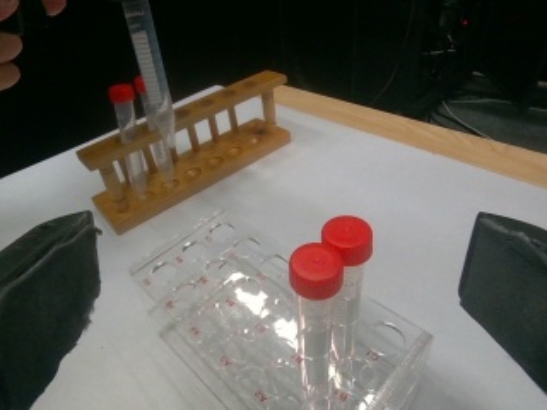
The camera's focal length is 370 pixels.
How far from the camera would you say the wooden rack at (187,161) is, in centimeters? ~43.3 cm
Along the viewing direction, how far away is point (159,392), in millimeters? ~236 mm
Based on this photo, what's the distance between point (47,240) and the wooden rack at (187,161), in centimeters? ~37.3 cm
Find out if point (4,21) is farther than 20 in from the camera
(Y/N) N
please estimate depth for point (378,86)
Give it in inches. ~62.3 in
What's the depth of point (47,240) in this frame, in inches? ~2.7 in
